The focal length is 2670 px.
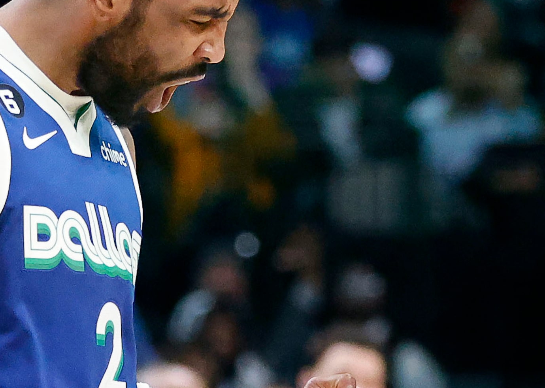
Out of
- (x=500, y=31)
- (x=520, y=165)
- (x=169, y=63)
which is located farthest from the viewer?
(x=500, y=31)

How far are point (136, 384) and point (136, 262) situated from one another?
271 mm

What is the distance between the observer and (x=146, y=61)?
5.39 meters

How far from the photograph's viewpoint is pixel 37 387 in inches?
193

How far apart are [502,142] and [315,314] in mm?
1702

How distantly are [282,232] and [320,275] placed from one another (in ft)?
3.52

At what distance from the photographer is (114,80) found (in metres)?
5.41

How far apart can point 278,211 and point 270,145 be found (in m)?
0.59

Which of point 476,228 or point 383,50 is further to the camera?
point 383,50

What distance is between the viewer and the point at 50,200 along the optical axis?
504 centimetres

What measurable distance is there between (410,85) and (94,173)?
15.0m

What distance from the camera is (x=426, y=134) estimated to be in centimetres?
1807

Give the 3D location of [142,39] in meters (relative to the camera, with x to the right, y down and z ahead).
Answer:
(-0.26, -0.31, 5.33)

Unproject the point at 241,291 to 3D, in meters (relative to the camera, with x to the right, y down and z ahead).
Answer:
(-0.20, 0.64, 17.50)

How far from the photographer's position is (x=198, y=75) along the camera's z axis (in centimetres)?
557

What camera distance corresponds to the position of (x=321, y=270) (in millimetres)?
17196

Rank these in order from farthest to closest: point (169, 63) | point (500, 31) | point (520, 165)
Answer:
point (500, 31) → point (520, 165) → point (169, 63)

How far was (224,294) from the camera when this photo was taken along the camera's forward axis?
56.3 ft

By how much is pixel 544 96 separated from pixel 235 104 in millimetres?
2461

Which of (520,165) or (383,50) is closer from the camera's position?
(520,165)

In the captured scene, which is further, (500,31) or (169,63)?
(500,31)

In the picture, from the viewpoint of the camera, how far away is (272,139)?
61.4ft

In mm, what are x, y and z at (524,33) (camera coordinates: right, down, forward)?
(1802, -1146, 19153)
